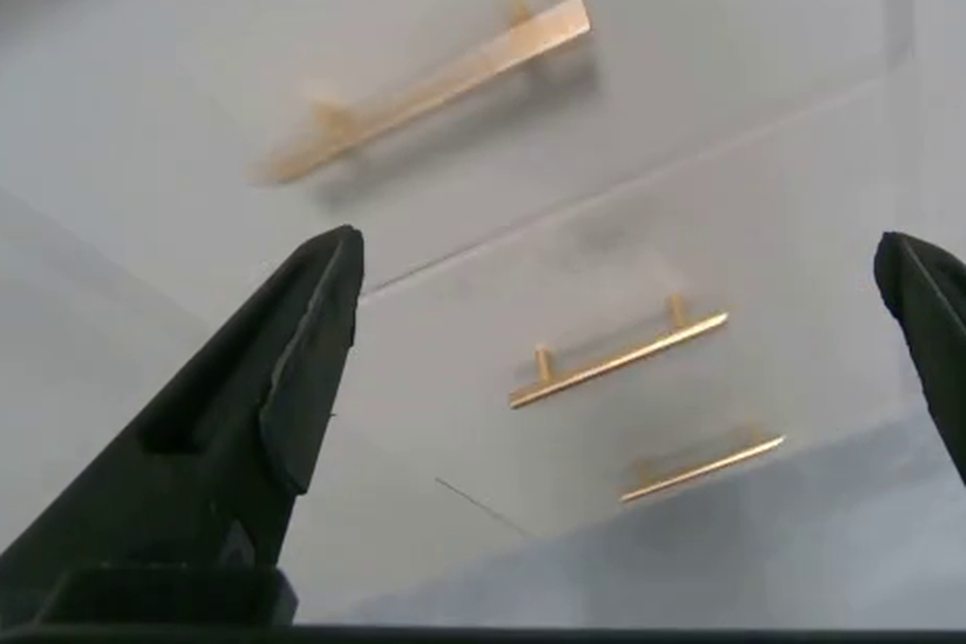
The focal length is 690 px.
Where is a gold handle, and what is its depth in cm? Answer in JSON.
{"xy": [561, 24], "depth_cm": 29.5}
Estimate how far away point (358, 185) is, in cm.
33.3
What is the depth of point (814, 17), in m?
0.320
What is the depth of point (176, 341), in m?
0.384
